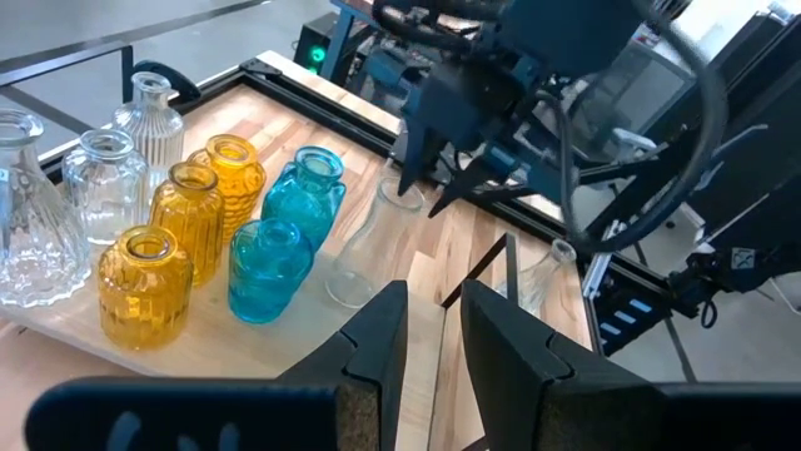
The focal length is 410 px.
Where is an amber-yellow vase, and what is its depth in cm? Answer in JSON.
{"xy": [145, 263], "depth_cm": 27.0}
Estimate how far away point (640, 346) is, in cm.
231.6
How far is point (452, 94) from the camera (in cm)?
26.8
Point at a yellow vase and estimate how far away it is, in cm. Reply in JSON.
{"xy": [188, 211], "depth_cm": 31.6}
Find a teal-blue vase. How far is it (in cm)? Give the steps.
Position in the image: (304, 198)
Endpoints: (281, 175), (339, 211)
Apparent size = sqrt((339 - 281)**2 + (211 - 175)**2) = 68 px
Physical size ~ 6.2 cm
Depth = focal length * physical size / apparent size = 410 * 6.2 / 68 = 37.4 cm
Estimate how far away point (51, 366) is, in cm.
32.5
